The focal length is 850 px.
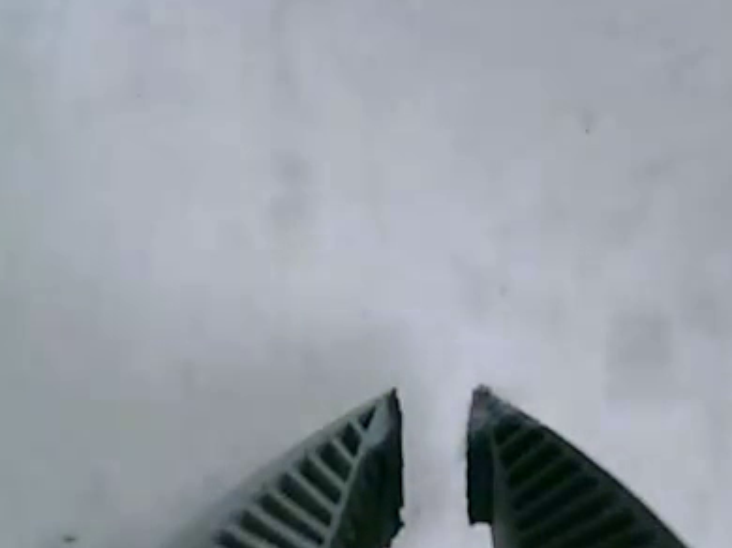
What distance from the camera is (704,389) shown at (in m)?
0.139

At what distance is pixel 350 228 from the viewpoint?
14.9 centimetres

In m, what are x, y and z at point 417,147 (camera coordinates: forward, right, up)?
(0.151, 0.009, 0.023)

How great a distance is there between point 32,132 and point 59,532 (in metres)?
0.068

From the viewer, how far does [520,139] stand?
0.150 metres

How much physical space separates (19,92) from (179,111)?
2.8cm

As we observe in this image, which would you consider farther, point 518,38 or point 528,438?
point 518,38

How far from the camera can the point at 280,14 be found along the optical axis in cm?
15.8

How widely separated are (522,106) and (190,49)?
6.1cm

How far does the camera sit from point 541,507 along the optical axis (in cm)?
10.2

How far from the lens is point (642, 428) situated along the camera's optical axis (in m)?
0.139

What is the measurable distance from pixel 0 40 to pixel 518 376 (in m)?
0.110

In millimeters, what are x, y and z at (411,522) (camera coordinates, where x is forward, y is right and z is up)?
(138, 7, -40)

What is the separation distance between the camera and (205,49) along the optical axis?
157mm

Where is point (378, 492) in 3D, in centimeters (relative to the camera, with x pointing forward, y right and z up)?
(11.5, 0.2, -2.9)

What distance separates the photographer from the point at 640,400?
139 millimetres

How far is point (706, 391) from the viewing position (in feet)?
0.457

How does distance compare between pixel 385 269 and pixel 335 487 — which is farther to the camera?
pixel 385 269

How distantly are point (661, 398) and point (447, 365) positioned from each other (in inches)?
1.44

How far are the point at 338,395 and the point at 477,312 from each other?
2.7cm

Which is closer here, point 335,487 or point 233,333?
point 335,487
